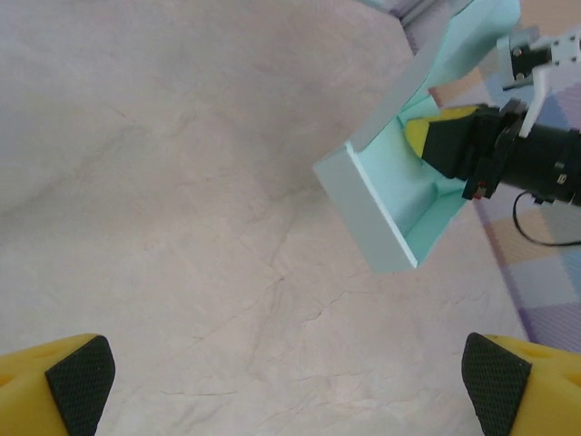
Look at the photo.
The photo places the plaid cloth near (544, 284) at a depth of 65.0 cm.
